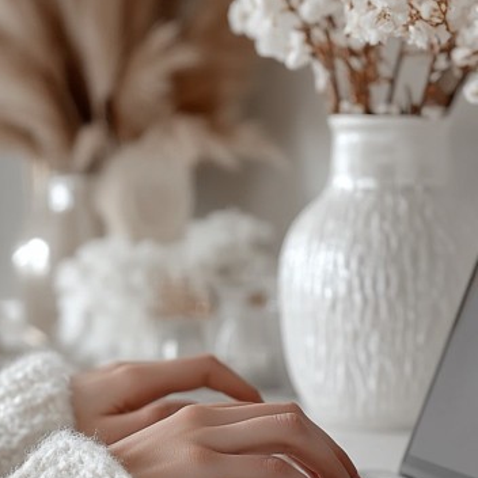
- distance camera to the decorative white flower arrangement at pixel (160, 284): 2.17 metres
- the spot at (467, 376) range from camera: 1.55 metres
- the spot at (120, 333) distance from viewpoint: 2.18 metres
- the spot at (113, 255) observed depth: 2.18 metres
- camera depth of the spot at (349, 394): 1.79 metres
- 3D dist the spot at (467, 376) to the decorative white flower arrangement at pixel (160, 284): 0.67 metres
